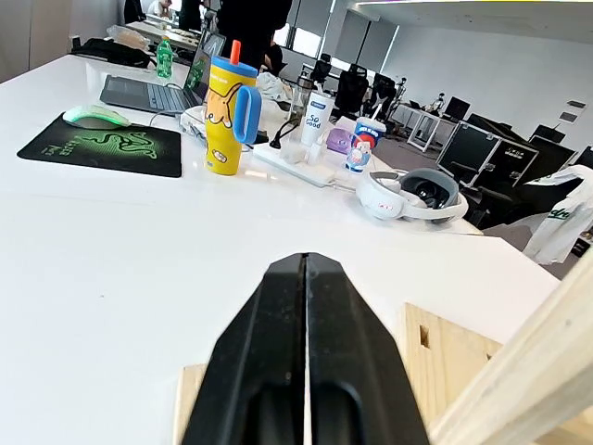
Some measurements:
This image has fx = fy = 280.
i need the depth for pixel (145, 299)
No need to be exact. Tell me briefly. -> Looks like 0.29 metres.
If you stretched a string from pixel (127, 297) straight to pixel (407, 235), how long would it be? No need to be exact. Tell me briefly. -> Around 0.53 metres.
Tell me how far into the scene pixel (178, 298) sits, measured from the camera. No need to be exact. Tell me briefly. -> 0.31 metres, roughly.
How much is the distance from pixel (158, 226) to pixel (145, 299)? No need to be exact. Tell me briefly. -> Looks like 0.14 metres.
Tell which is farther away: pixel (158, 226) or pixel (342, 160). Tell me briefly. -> Pixel (342, 160) is the farther one.
